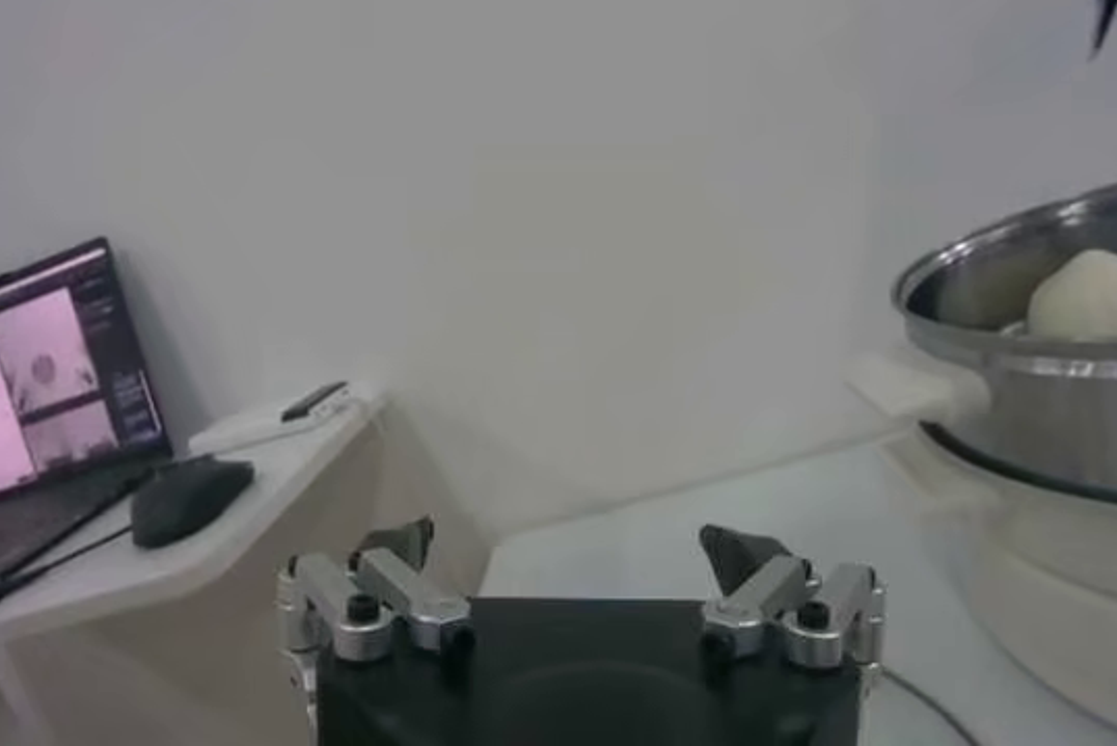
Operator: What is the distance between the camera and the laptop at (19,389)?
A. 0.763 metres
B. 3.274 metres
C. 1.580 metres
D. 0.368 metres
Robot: A. 0.763 metres
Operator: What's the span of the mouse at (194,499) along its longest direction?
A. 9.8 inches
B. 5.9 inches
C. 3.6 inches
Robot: C. 3.6 inches
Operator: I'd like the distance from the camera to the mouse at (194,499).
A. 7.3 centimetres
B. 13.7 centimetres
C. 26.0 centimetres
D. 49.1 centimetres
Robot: D. 49.1 centimetres
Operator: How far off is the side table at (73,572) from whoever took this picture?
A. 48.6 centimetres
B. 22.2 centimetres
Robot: A. 48.6 centimetres
